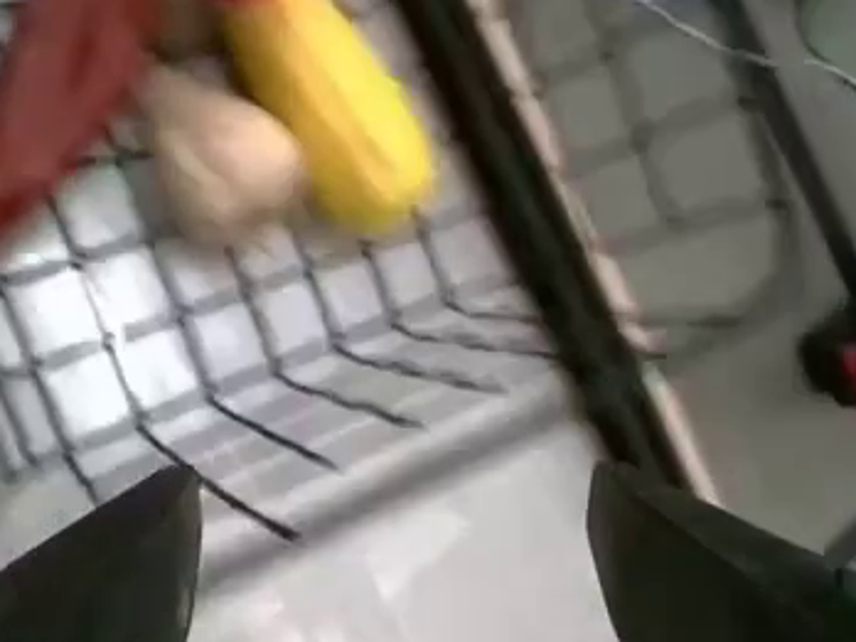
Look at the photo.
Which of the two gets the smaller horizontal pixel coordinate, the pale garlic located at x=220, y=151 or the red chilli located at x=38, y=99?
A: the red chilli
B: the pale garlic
A
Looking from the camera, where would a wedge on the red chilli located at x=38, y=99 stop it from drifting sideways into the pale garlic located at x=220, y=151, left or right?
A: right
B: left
A
